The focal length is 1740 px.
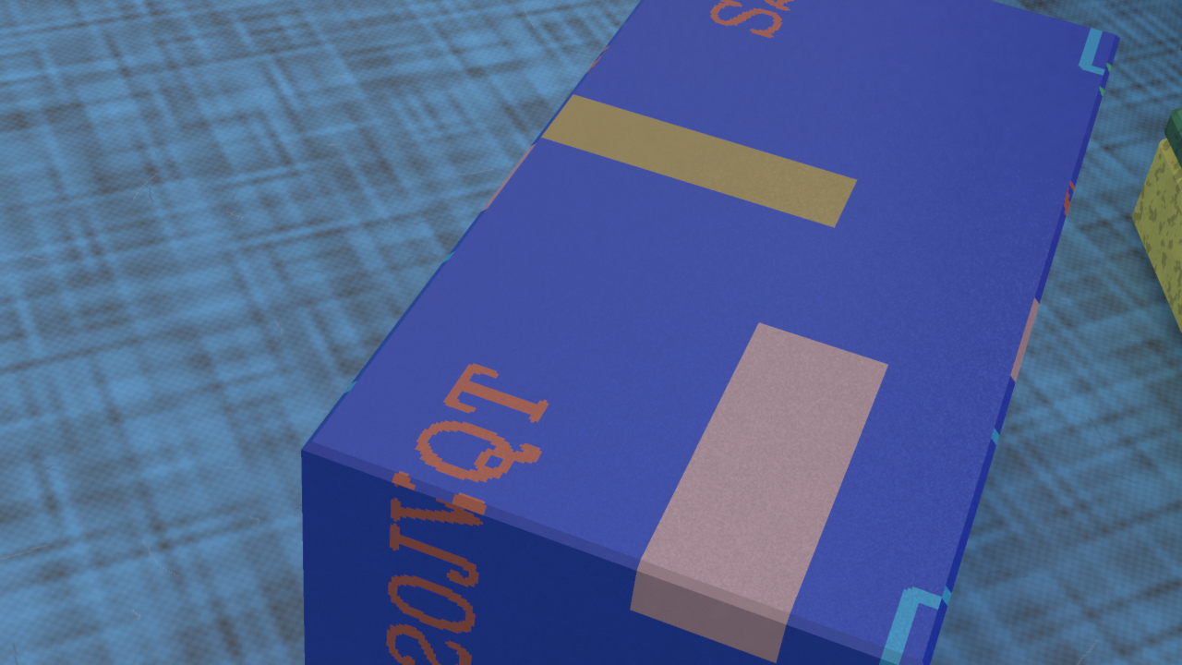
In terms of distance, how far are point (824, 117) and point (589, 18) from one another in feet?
0.54

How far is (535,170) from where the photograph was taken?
8.59 inches

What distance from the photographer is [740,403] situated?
0.623 feet

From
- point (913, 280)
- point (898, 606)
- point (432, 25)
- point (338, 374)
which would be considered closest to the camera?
point (898, 606)

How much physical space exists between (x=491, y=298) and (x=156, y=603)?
88 mm

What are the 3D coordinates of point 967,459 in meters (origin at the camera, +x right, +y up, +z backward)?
(0.040, -0.014, -0.187)

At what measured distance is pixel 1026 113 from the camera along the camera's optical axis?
23.9 cm

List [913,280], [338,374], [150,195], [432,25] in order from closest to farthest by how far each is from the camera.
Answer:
[913,280], [338,374], [150,195], [432,25]

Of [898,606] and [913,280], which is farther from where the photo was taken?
[913,280]

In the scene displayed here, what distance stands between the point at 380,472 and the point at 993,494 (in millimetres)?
142

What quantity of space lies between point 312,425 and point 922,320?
119 mm

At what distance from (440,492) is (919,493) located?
5.0cm

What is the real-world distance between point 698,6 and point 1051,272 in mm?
117

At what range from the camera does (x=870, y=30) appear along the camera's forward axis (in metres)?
0.25

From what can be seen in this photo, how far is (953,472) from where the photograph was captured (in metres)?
0.18

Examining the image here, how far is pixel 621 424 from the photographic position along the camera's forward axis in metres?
0.19

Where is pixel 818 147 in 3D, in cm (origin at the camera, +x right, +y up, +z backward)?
(3.0, 2.4, -22.8)

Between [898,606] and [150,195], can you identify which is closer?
[898,606]

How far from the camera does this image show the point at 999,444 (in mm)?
298

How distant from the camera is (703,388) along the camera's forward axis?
0.627 feet

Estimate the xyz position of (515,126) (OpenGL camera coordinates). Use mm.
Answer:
(-15, 42, -355)

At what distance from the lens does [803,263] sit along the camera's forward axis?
20.9cm

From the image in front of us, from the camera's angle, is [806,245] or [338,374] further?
[338,374]
